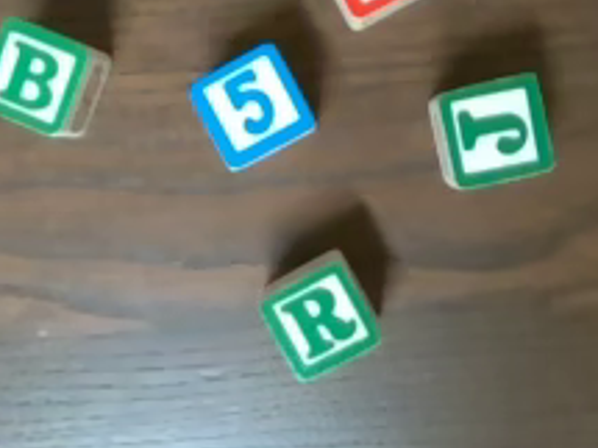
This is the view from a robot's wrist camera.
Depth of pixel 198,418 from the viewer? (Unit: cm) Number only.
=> 32.0
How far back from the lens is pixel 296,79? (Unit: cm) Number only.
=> 30.8
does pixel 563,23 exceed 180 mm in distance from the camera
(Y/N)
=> Y
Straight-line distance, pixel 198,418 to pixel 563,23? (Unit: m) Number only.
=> 0.184
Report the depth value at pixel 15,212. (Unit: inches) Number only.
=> 12.4
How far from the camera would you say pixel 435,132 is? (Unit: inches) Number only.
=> 11.7
